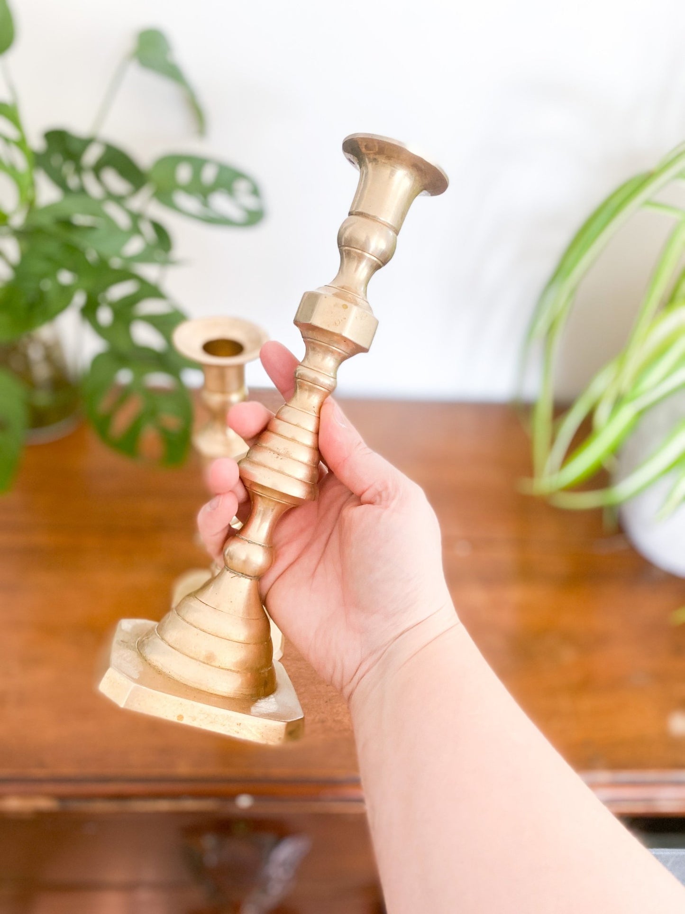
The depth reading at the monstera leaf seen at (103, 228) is 457 millimetres.
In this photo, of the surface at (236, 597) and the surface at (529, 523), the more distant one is the surface at (529, 523).
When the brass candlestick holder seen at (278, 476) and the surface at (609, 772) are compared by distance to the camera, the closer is the brass candlestick holder seen at (278, 476).
